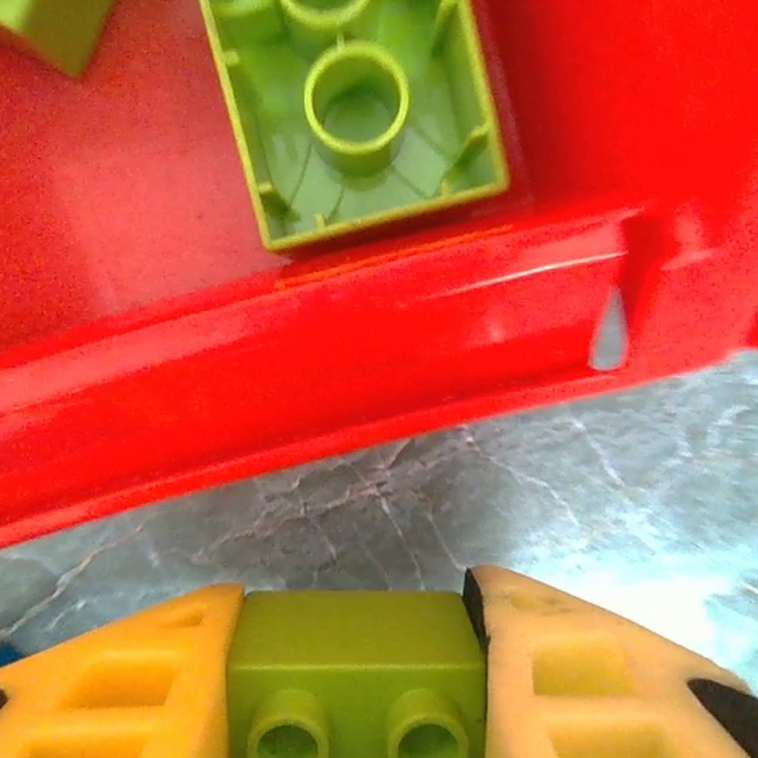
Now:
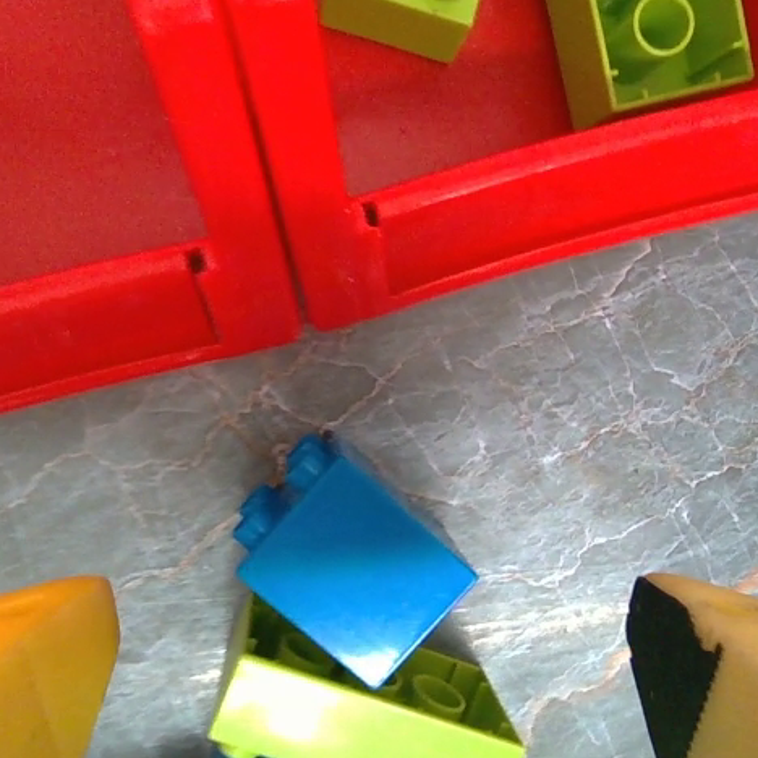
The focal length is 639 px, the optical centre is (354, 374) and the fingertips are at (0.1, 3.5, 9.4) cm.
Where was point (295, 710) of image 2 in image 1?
out of view
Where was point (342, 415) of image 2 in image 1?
[17, 621]
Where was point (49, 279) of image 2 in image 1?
out of view
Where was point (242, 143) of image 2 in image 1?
out of view
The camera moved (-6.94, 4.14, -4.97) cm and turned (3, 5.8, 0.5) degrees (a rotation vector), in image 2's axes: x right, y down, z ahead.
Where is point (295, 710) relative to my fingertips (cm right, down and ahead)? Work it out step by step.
In image 1: out of view, so can't triangulate
Depth by eye: about 12.5 cm
Right of the camera = (x - centre x) * depth / focal length = (295 - 354) * 12.5 / 639 = -1.2 cm
Down from the camera = (y - centre y) * depth / focal length = (710 - 374) * 12.5 / 639 = 6.6 cm
Offset = (right, down, depth) - fingertips = (-1.2, 6.6, 12.5) - (0.1, 3.5, 9.4) = (-1.3, 3.1, 3.1) cm
Would the fingertips close on that exact spot? no
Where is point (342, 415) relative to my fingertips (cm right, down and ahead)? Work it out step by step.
In image 1: (17, 621)
Lens distortion: small
Corrected for the turn = (17, 621) rotated by (-3, -5.8, -0.5) degrees = (-77, 681)
Shift in x = -77 - 342 = -419 px
Pixels from centre = -77 - 354 = -431 px
Depth = (focal length * move right - pixels from centre * move ahead) / shift = (639 * (-6.94) - (-431) * (-4.97)) / (-419) = (-4434.66 - 2142.07) / (-419) = -6576.73 / (-419) = 15.7 cm
Right of the camera = (x - centre x) * depth / focal length = (342 - 354) * 15.7 / 639 = -0.3 cm
Down from the camera = (y - centre y) * depth / focal length = (415 - 374) * 15.7 / 639 = 1.0 cm
Offset = (right, down, depth) - fingertips = (-0.3, 1.0, 15.7) - (0.1, 3.5, 9.4) = (-0.4, -2.5, 6.3) cm
Would the fingertips close on that exact spot? no
